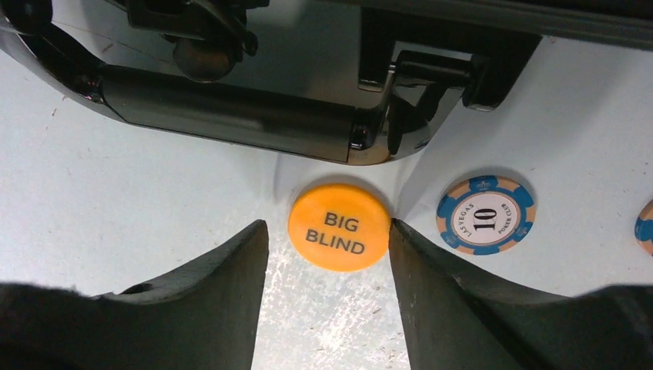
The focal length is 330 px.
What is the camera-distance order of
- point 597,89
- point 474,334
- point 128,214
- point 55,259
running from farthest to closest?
1. point 55,259
2. point 128,214
3. point 597,89
4. point 474,334

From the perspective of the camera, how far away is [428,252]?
101 mm

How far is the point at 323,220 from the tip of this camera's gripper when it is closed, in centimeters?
0.5

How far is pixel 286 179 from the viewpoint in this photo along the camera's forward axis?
0.487 feet

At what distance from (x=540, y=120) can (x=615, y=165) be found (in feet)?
0.117

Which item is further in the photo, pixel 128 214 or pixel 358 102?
pixel 128 214

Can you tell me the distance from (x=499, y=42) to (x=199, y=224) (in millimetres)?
151

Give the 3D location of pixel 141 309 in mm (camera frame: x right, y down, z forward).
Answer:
(-27, 18, 47)

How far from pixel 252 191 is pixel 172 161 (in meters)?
0.039

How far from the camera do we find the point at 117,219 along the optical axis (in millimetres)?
174

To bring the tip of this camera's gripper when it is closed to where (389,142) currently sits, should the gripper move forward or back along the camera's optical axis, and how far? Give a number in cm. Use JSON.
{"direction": "back", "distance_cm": 4.4}

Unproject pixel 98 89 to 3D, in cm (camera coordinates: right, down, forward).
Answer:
(-7.9, -3.4, 11.3)

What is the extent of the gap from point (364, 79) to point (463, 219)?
0.091m

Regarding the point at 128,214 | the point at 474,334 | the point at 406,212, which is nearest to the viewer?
the point at 474,334

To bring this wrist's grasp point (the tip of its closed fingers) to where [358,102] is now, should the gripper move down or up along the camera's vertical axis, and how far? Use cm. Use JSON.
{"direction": "up", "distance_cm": 4.9}

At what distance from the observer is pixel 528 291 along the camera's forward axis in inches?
2.79

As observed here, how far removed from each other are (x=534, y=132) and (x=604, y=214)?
0.051 meters

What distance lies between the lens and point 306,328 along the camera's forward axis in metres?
0.197

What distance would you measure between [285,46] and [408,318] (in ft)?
0.346

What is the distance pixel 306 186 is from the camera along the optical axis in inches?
5.85

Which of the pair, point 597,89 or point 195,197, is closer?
point 597,89

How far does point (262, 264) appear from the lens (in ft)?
0.437

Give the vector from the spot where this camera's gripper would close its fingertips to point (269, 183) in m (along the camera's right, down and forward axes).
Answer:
(-0.026, -0.018, 0.001)

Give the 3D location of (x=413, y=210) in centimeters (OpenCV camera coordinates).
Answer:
(3.8, 1.0, 14.7)

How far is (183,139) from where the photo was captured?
0.145 metres

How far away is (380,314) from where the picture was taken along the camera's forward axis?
0.600 feet

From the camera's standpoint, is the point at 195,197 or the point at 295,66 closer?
the point at 295,66
